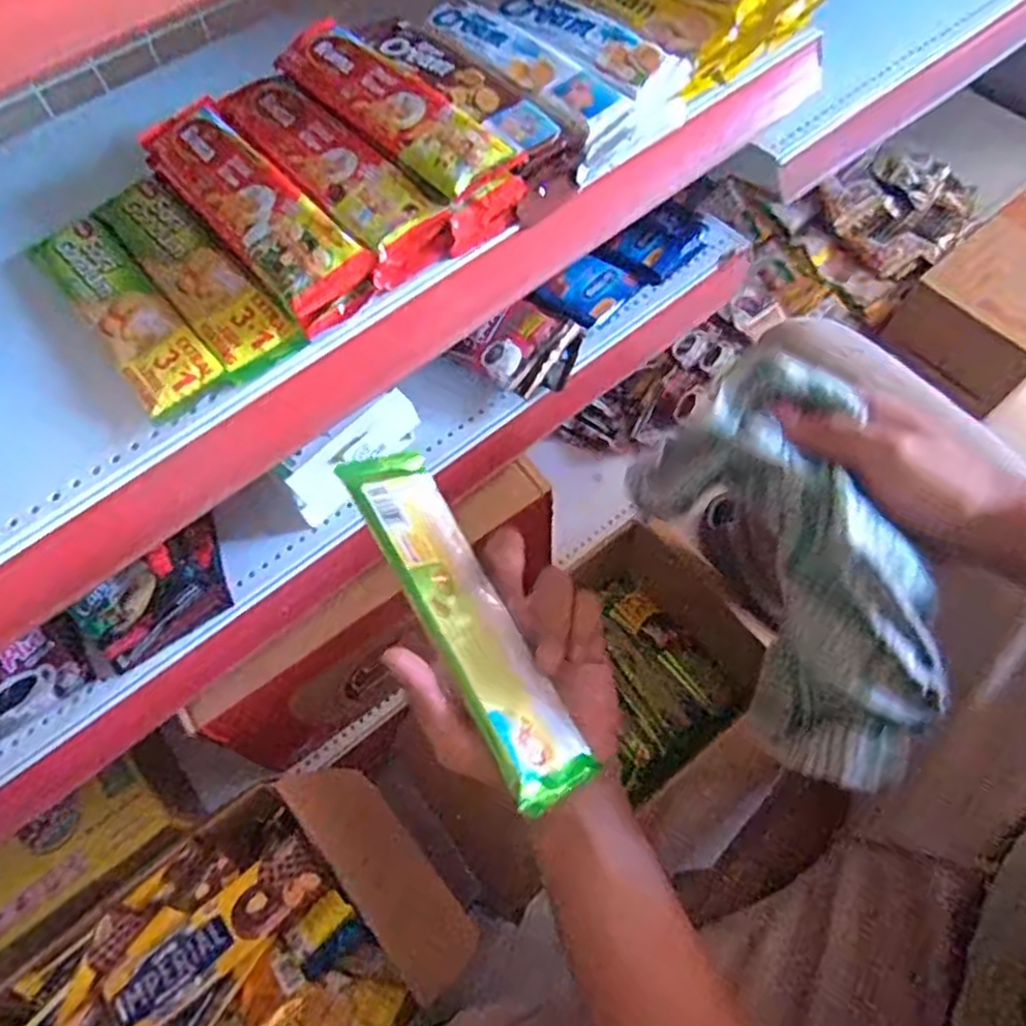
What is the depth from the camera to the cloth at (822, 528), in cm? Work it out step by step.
Opposite edges: (701, 412), (901, 777)
Real span parallel to the image plane: about 19.7 cm
Apparent span = sqrt((901 - 701)^2 + (777 - 412)^2) = 416 px
Focal length: about 720 px
Distance = focal length * real span / apparent span = 720 * 19.7 / 416 = 34.1 cm
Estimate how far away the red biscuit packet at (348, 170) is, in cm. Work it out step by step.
Opposite edges: (257, 80), (425, 268)
Real span parallel to the image plane: about 16.7 cm
Apparent span = sqrt((425 - 257)^2 + (268 - 80)^2) = 252 px
Distance = focal length * real span / apparent span = 720 * 16.7 / 252 = 47.7 cm
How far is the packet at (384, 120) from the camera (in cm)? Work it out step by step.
Opposite edges: (296, 38), (492, 180)
Real span parallel to the image plane: about 15.9 cm
Apparent span = sqrt((492 - 296)^2 + (180 - 38)^2) = 242 px
Distance = focal length * real span / apparent span = 720 * 15.9 / 242 = 47.3 cm
